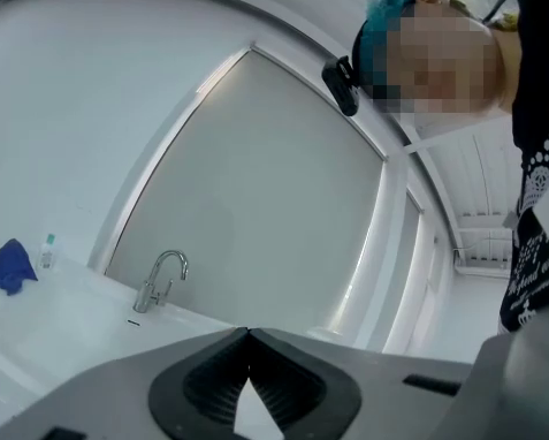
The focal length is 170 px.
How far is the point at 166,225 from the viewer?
71.6 cm

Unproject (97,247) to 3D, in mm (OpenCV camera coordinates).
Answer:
(-677, 82, 458)

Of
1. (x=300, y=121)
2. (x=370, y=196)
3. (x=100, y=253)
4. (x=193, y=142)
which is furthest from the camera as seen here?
(x=370, y=196)

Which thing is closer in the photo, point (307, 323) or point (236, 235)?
point (236, 235)

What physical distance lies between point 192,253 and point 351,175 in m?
1.343

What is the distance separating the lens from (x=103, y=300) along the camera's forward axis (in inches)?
14.26

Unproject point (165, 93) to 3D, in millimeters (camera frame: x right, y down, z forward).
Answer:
(-468, -600, 621)

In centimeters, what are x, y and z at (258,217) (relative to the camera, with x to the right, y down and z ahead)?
(-8.8, -1.7, 95.9)

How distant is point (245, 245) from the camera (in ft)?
2.960

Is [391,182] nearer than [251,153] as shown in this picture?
No

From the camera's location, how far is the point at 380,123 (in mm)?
1488

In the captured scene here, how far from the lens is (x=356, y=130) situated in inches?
61.88

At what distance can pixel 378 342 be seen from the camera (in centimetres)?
153.1

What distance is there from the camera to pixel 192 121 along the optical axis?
32.96 inches

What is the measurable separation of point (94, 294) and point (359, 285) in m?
1.645

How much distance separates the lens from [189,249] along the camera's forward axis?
2.480 feet

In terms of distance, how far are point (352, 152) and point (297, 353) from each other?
1705 mm

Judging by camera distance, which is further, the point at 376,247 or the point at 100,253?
the point at 376,247

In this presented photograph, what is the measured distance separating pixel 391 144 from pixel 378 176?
38.3 centimetres

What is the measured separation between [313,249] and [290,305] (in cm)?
39.6

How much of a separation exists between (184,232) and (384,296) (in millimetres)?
1575

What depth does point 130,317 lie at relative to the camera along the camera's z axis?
1.266 ft

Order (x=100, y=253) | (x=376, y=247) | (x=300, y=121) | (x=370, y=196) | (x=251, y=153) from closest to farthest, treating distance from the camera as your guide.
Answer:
(x=100, y=253) < (x=251, y=153) < (x=300, y=121) < (x=376, y=247) < (x=370, y=196)
